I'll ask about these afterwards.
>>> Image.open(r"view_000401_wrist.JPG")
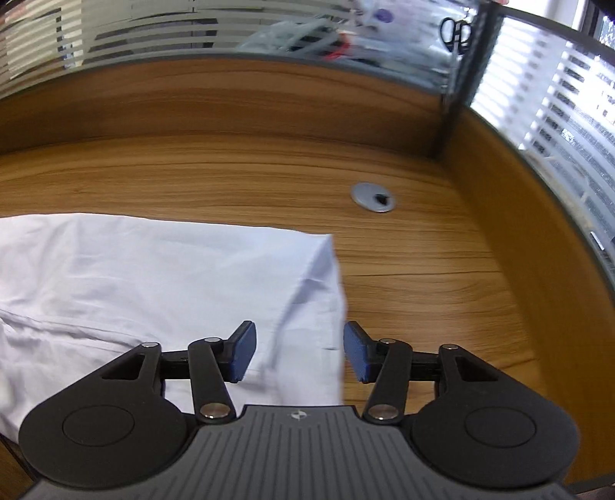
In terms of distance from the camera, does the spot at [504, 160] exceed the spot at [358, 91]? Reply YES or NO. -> NO.
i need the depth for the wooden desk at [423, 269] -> 296 millimetres.
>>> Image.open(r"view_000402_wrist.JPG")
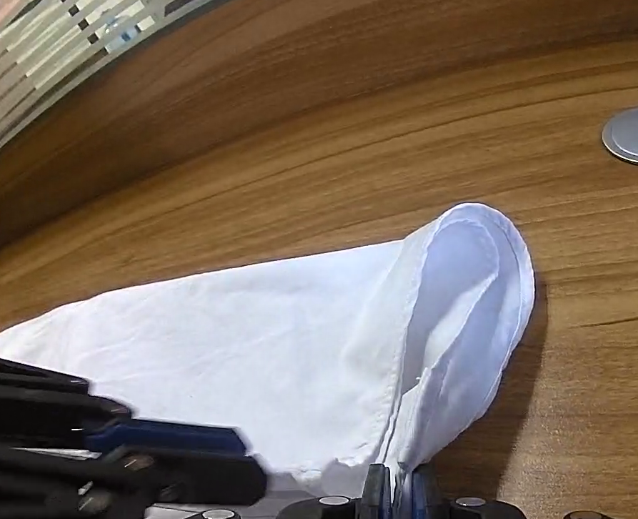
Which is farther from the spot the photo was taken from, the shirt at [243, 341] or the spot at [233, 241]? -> The spot at [233, 241].
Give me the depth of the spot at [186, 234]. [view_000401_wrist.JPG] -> 264 millimetres.
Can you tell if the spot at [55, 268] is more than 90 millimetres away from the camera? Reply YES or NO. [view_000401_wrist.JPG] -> YES.
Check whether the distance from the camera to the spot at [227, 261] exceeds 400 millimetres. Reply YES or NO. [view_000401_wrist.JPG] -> NO.
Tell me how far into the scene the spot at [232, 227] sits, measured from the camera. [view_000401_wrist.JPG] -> 281 millimetres.
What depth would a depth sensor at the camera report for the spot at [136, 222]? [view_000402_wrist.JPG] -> 486 millimetres.
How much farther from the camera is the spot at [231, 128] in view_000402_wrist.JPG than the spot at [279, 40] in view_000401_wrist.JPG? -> 162 millimetres.
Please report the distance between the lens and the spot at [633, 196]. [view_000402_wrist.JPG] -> 213 millimetres.
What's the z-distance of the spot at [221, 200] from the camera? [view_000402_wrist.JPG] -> 416 millimetres.
